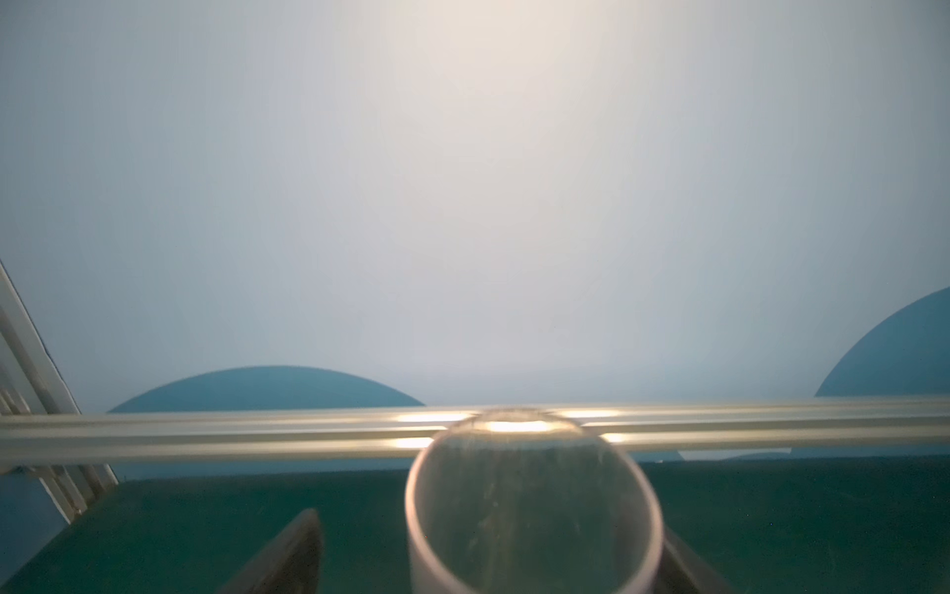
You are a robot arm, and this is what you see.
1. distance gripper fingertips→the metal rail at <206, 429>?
Roughly 30.7 centimeters
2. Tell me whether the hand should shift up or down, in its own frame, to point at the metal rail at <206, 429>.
Down
